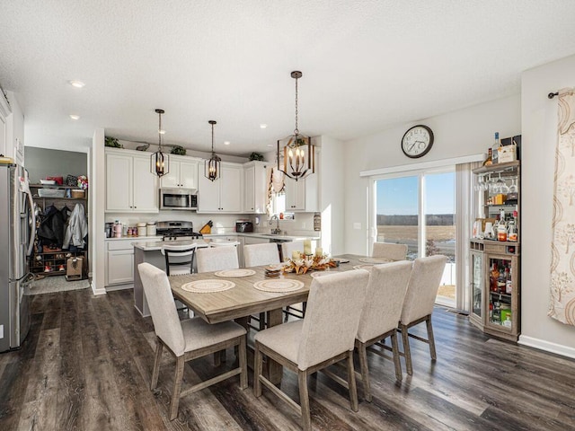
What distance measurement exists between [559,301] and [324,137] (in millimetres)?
3739

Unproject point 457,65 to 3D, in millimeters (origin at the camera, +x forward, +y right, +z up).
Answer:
(2873, 1583, 1391)

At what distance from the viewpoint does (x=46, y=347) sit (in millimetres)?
2934

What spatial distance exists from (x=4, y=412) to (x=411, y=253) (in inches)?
182

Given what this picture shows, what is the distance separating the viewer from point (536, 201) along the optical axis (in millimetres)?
2930

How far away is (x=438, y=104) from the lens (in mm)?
3846

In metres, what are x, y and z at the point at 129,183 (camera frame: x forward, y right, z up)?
(5.42, -2.77, 0.56)

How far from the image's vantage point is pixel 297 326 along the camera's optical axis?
7.31 feet

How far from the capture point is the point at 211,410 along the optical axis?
6.55ft

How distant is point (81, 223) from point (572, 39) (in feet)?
25.2

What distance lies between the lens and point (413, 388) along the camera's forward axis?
7.38 ft

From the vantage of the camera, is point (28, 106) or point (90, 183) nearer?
point (28, 106)

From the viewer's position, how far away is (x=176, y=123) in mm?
4625

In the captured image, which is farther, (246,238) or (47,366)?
(246,238)

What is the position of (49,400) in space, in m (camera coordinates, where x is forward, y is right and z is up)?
(2.10, -1.62, -1.26)

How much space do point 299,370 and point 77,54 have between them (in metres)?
3.07

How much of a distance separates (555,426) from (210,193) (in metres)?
5.82

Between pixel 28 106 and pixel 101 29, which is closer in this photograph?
pixel 101 29

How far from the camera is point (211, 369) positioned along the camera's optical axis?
2.55 m

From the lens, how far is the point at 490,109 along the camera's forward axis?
3.75 meters

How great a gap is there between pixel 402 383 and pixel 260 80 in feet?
9.85

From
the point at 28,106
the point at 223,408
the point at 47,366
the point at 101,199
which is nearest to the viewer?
the point at 223,408

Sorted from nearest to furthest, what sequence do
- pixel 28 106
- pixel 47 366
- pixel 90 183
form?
pixel 47 366 < pixel 28 106 < pixel 90 183
